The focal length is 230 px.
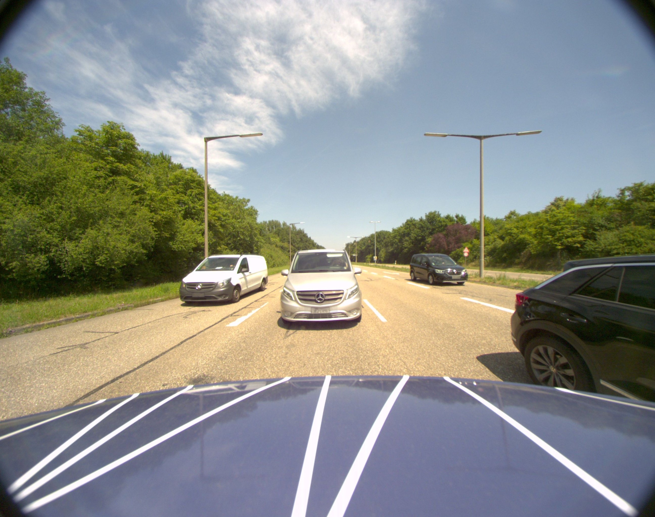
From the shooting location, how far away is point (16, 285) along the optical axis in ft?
31.4

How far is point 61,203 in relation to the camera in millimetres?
8888

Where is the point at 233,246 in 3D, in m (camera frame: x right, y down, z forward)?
(-12.63, -1.94, 30.53)

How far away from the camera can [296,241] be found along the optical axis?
255 feet

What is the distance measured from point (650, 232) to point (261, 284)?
3051 cm

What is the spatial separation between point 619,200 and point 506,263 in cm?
1149

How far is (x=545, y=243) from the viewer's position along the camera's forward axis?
935 inches

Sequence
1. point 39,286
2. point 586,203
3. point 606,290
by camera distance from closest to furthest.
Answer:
1. point 606,290
2. point 39,286
3. point 586,203

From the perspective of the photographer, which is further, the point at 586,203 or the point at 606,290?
the point at 586,203

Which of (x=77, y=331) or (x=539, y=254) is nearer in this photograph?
(x=77, y=331)

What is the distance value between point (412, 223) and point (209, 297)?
213 feet

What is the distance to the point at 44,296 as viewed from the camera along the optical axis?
10.4 m

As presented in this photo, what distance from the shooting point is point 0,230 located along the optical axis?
24.7 feet

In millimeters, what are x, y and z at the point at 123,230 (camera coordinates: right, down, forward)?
(-9693, -1465, 10885)

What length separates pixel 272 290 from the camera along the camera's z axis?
42.4 feet

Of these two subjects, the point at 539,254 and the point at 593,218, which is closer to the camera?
the point at 593,218

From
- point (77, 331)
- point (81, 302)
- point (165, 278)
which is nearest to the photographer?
point (77, 331)

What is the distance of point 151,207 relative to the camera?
1362cm

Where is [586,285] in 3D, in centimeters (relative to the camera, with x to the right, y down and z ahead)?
(250, 24, 223)

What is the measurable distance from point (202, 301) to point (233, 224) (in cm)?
2376

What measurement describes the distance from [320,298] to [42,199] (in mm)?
12343

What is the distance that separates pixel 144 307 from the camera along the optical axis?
26.7 ft

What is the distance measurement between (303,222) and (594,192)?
3992 centimetres
